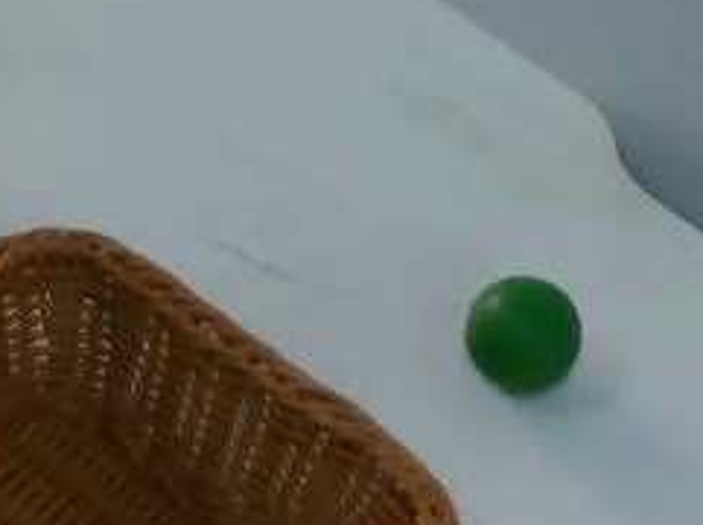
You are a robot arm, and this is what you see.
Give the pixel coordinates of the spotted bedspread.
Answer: The camera can't see the spotted bedspread from here.
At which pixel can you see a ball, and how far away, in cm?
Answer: (520,333), 67 cm
